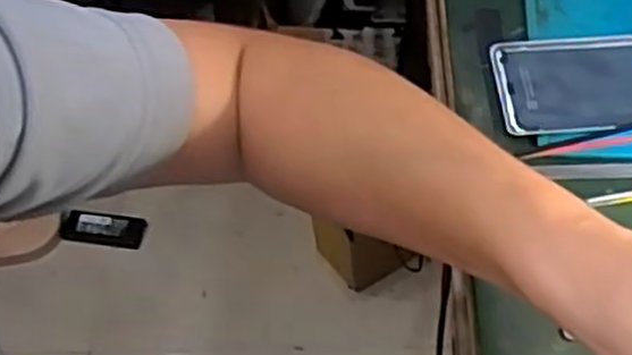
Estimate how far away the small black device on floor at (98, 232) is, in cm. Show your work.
Opposite edges: (60, 223), (143, 235)
Physical span ≈ 13.6 cm
Span in pixels = √((143 − 60)² + (235 − 223)²) = 84 px
Focal length ≈ 820 px
Depth = focal length × physical span / span in pixels = 820 × 13.6 / 84 = 132.8 cm
